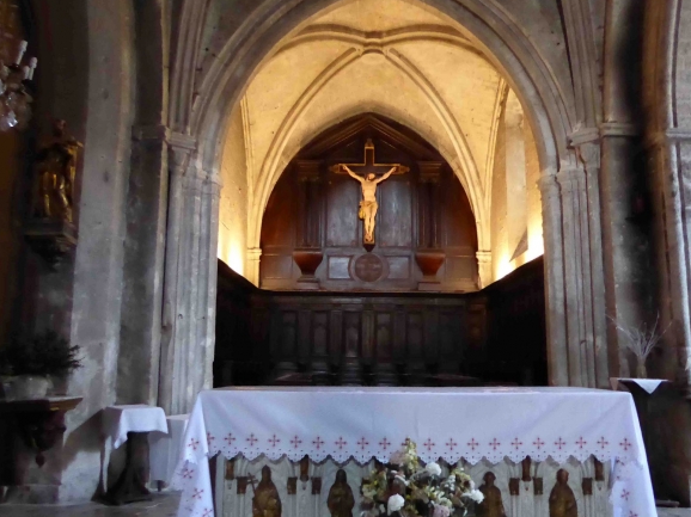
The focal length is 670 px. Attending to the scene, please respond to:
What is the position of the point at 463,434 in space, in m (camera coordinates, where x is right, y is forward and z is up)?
(0.68, 3.83, -1.01)

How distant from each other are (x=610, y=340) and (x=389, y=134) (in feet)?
30.0

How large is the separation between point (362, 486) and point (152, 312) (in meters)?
4.83

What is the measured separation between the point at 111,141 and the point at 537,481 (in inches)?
232

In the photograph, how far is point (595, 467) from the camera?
395cm

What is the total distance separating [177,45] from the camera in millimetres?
8390

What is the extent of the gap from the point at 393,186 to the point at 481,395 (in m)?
12.2

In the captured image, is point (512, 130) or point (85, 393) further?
point (512, 130)

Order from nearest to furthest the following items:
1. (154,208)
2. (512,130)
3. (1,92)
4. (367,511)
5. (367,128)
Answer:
1. (367,511)
2. (1,92)
3. (154,208)
4. (512,130)
5. (367,128)

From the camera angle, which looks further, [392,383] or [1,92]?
[392,383]

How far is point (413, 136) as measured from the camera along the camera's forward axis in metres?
15.8

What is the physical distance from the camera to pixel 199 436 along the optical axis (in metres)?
3.83

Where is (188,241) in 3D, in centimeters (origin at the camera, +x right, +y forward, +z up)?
(-199, 850, 21)

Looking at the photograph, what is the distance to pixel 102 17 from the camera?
737 cm

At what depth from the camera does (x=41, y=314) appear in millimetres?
6778

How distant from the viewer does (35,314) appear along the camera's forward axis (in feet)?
22.2

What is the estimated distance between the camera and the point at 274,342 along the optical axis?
1403 centimetres

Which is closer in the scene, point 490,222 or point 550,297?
point 550,297

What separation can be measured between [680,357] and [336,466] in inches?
187

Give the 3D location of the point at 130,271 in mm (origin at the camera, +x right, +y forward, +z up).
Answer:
(-2500, 7810, -153)

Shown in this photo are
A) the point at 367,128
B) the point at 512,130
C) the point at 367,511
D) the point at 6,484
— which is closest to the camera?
the point at 367,511

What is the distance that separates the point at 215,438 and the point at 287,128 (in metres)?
11.5

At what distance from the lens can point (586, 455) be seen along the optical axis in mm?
3887
